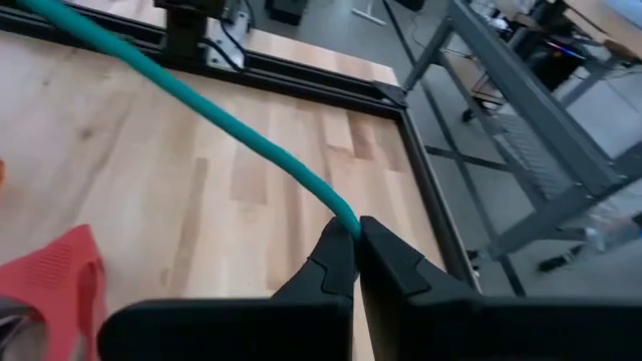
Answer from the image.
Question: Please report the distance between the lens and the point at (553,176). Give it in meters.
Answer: 1.3

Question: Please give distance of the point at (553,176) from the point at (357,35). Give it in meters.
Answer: 1.9

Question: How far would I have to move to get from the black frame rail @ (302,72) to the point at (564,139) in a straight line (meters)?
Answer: 1.0

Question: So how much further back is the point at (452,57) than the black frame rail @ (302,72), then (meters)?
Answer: 1.3

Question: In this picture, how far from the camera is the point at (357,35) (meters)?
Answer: 2.7

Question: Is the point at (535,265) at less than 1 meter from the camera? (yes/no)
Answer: No.

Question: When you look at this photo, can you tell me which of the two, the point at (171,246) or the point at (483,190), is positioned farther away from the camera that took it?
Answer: point at (483,190)

